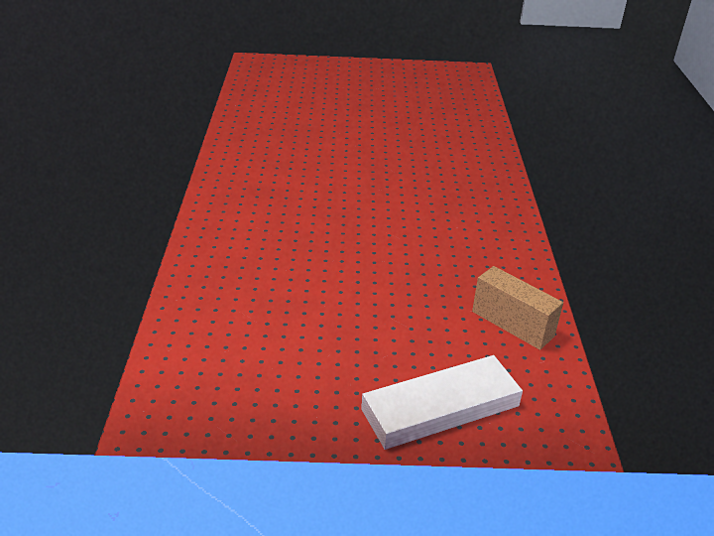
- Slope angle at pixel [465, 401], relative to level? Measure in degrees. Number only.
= 1
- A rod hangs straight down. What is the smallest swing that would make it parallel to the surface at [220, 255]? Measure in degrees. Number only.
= 90
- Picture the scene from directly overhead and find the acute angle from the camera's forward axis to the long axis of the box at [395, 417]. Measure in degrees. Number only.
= 65
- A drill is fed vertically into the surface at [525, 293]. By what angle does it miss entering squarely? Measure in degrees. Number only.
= 0
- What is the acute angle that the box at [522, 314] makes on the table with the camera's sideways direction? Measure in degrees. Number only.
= 42
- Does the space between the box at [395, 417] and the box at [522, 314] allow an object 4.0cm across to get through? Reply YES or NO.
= YES
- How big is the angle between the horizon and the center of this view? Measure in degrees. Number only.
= 37
